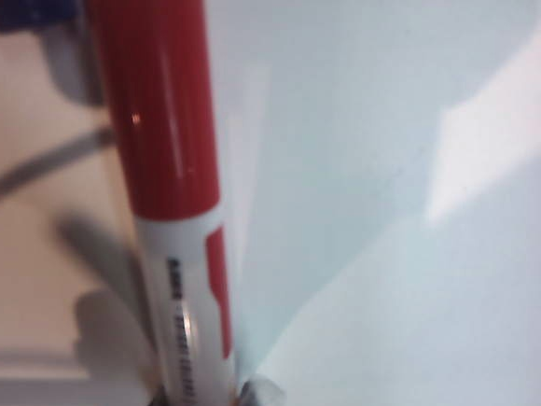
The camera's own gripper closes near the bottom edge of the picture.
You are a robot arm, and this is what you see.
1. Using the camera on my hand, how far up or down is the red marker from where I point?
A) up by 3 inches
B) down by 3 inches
A
